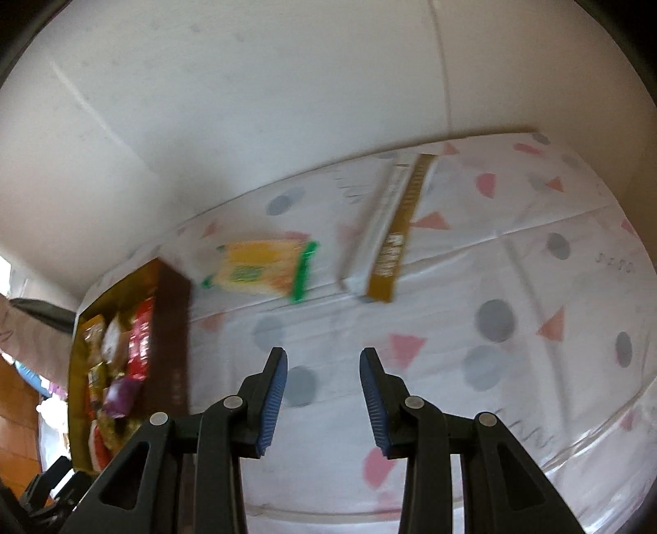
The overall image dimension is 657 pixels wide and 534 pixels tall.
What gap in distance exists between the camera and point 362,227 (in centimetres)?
21.8

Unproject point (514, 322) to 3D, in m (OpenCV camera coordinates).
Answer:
(0.134, 0.025, 0.139)

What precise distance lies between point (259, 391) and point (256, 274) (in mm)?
141

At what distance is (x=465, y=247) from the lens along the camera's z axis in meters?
0.175

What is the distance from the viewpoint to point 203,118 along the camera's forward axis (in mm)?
214

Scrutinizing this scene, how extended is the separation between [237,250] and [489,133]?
361 millimetres

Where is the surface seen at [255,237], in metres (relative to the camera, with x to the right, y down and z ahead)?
(-0.072, -0.052, 0.260)

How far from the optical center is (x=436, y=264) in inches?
7.06

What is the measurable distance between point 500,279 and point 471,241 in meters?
0.040

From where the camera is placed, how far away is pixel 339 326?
0.185 meters

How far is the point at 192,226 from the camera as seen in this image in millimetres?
325

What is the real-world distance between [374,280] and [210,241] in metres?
0.213

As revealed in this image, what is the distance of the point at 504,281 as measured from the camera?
15.3 cm

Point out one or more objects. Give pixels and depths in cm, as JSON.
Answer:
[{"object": "tray", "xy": [172, 328], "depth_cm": 21.3}]

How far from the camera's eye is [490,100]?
0.666 feet

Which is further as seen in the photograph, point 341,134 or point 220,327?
point 341,134

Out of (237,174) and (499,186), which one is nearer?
(499,186)

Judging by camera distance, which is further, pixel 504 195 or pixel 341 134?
pixel 341 134
